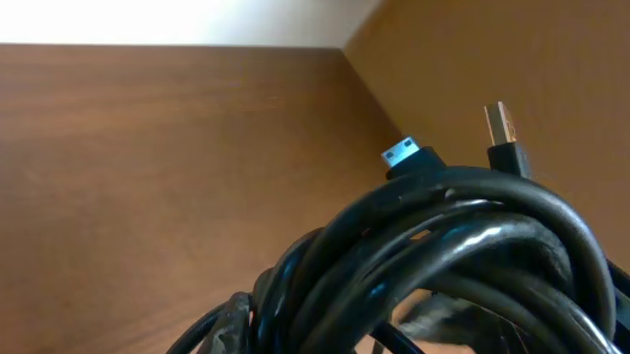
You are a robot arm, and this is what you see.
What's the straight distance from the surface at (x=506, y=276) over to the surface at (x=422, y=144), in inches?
32.6 in.

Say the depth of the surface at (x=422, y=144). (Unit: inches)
34.7 in.

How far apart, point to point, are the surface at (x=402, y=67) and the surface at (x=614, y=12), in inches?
14.4 in.

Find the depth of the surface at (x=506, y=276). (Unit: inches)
3.2 in.

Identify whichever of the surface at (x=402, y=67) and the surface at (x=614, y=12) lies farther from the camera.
The surface at (x=402, y=67).

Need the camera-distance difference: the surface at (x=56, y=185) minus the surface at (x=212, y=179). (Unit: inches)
-4.9 in.

